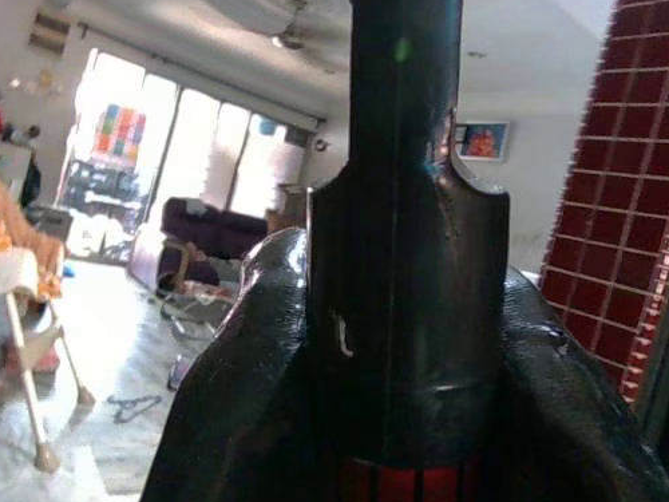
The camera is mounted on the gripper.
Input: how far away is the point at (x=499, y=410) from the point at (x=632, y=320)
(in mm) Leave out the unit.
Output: 753
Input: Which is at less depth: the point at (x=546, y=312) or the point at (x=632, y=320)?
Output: point at (x=546, y=312)
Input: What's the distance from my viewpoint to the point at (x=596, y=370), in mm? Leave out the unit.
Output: 60
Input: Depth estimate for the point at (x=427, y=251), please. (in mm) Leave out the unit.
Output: 57
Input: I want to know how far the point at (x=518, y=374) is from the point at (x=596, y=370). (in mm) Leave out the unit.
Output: 9
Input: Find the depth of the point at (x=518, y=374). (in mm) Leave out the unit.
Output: 60
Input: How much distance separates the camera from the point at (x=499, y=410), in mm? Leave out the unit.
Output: 61
